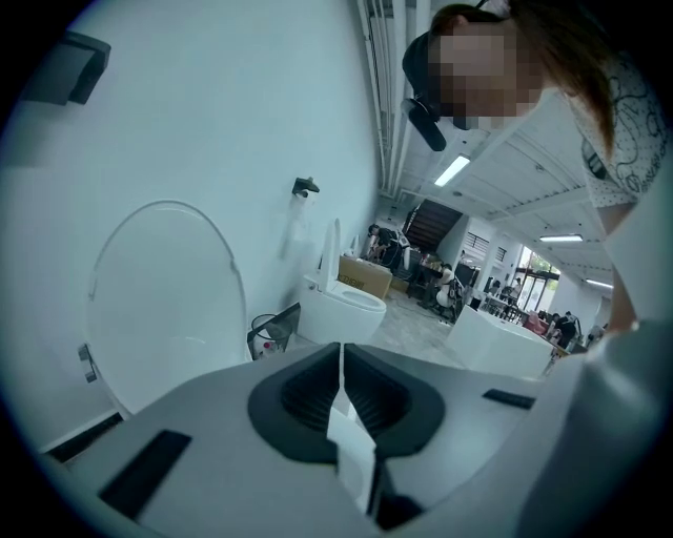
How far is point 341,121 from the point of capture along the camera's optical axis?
101.6 cm

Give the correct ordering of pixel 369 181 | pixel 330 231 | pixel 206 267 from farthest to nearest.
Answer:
pixel 369 181 > pixel 330 231 > pixel 206 267

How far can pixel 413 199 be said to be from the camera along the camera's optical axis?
4180 mm

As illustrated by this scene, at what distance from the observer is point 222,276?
322mm

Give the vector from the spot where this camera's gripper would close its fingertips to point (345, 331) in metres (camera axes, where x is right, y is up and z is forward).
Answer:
(0.051, -0.426, 1.050)

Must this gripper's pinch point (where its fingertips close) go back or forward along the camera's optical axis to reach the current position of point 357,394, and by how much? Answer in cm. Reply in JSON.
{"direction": "back", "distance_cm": 2.2}

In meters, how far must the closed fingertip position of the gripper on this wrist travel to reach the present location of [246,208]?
0.740

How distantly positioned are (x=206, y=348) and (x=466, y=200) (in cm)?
478.3

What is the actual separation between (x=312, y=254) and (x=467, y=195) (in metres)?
3.804

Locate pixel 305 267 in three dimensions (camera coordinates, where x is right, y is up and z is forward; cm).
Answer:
(-30.4, 1.2, 148.1)

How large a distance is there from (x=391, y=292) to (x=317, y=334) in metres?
2.830

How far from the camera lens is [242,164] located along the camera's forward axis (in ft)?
1.678

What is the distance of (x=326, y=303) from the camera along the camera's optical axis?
1.115 meters

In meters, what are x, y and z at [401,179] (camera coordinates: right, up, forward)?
(1.634, 2.314, 3.632)

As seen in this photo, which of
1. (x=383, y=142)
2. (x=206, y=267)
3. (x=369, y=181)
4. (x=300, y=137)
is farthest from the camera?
(x=369, y=181)

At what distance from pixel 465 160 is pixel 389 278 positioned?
206.5cm

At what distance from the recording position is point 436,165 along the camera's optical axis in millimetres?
2452

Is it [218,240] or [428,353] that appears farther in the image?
[428,353]

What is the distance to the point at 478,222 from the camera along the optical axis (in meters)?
3.656

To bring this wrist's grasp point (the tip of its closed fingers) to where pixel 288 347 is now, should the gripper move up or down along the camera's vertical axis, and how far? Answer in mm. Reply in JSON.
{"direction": "down", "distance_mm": 516}

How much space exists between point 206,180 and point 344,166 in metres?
1.364

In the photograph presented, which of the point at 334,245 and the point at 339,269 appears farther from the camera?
the point at 339,269

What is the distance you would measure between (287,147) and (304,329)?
1.227 metres

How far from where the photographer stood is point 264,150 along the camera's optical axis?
1.890 feet

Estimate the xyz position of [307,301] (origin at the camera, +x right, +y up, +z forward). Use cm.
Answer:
(-22.1, -23.8, 114.1)

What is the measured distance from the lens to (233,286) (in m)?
0.355
